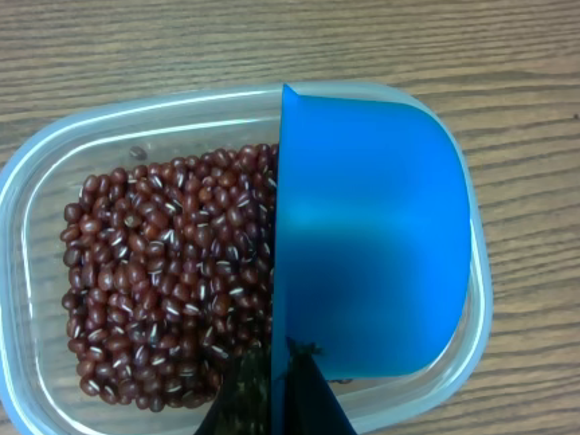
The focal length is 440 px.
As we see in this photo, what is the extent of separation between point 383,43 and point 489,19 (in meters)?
0.065

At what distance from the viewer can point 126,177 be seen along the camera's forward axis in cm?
16.4

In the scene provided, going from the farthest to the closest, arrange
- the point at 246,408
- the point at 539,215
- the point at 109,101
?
the point at 539,215 → the point at 109,101 → the point at 246,408

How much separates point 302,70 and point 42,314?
6.34 inches

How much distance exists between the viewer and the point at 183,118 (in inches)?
5.64

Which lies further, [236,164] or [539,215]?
[539,215]

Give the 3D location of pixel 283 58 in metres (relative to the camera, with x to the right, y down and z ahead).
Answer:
(-0.003, -0.082, 0.222)

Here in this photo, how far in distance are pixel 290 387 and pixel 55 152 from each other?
0.107m

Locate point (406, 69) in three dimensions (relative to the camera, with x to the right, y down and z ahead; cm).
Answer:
(6.2, -7.9, 23.1)

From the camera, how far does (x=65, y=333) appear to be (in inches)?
6.02

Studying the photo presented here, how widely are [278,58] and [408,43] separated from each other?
72 mm

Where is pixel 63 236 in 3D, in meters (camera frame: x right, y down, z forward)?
(-0.082, 0.007, 0.156)

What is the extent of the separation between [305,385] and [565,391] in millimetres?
218

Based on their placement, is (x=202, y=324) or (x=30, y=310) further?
(x=202, y=324)

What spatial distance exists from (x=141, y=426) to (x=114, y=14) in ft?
0.613

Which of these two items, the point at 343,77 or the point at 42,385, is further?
the point at 343,77

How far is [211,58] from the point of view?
0.217m

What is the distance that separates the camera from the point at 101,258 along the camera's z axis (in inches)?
6.13

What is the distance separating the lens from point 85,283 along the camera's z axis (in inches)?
6.06

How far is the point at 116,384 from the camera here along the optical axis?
0.502ft

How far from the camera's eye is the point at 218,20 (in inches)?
8.63

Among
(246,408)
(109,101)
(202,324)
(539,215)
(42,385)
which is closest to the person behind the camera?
(246,408)

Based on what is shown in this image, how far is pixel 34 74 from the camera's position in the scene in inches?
8.03
